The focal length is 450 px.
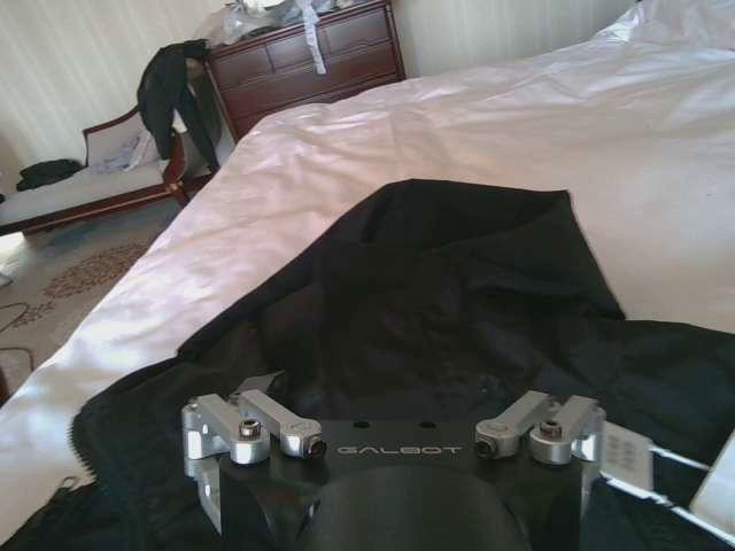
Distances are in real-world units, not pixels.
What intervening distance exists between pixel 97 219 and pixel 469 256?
3950 millimetres

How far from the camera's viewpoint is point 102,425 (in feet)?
0.826

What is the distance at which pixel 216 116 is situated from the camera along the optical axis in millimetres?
2885

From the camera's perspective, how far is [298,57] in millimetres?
2673

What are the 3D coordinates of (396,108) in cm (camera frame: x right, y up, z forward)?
(8.6, 42.3, 111.4)

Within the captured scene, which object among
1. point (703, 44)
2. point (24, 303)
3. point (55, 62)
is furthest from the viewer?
point (55, 62)

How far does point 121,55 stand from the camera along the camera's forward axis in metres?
3.109

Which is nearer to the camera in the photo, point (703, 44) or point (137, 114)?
point (703, 44)

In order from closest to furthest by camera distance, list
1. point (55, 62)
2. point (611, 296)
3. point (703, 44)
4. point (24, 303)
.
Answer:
point (611, 296) → point (703, 44) → point (24, 303) → point (55, 62)

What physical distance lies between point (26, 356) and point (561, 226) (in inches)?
88.03

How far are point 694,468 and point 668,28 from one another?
4.067 ft

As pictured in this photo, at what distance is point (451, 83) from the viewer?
121.5 centimetres

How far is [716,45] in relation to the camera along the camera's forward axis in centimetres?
86.8

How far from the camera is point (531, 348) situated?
0.260 meters

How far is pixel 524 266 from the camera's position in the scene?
290 millimetres

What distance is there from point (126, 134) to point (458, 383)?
349.6 cm

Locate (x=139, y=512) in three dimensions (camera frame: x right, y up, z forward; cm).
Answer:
(-10.9, -11.5, 21.8)

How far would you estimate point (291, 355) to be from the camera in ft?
0.982

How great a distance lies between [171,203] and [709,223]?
344.8 centimetres

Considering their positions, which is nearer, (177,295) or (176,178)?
(177,295)

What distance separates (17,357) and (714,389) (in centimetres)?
234.7

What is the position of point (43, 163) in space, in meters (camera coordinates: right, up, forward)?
(-2.436, 0.881, 3.404)

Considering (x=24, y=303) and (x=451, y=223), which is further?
(x=24, y=303)
